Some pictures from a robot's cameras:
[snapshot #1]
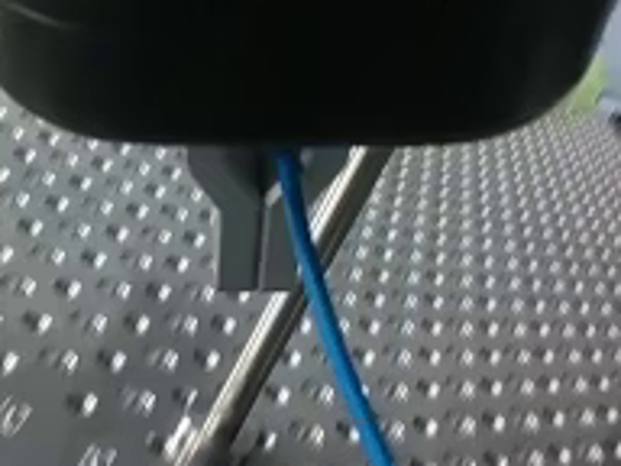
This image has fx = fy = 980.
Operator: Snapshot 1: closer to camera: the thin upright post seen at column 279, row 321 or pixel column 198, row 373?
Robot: The thin upright post seen at column 279, row 321.
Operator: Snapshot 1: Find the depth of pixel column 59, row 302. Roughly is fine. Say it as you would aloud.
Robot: Twenty-four centimetres.
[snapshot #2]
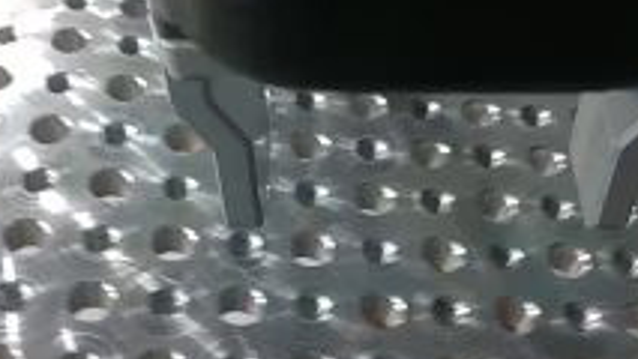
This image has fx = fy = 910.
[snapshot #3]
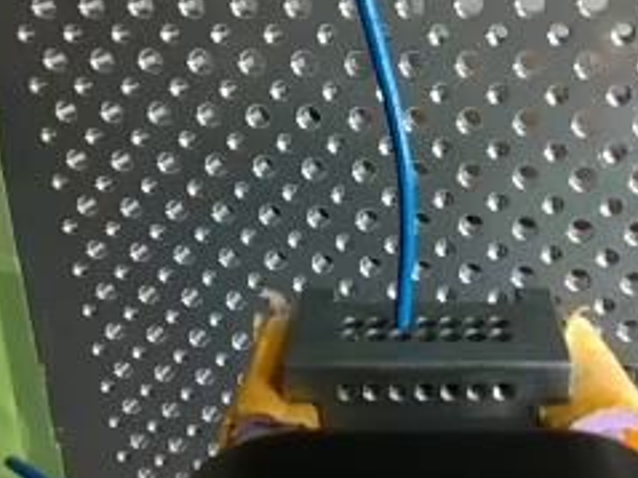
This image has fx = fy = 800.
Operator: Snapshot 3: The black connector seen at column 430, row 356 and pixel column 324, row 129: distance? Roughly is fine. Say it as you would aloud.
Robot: Nineteen centimetres.
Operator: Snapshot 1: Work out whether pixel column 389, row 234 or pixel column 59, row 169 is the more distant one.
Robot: Pixel column 389, row 234.
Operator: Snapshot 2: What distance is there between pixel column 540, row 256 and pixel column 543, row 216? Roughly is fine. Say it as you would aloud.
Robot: One centimetre.
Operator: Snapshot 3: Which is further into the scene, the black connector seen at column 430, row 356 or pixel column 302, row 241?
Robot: Pixel column 302, row 241.
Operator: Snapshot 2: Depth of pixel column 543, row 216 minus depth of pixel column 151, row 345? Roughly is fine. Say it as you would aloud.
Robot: Three centimetres.
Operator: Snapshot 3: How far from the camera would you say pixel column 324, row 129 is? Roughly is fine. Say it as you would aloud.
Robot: Thirty centimetres.
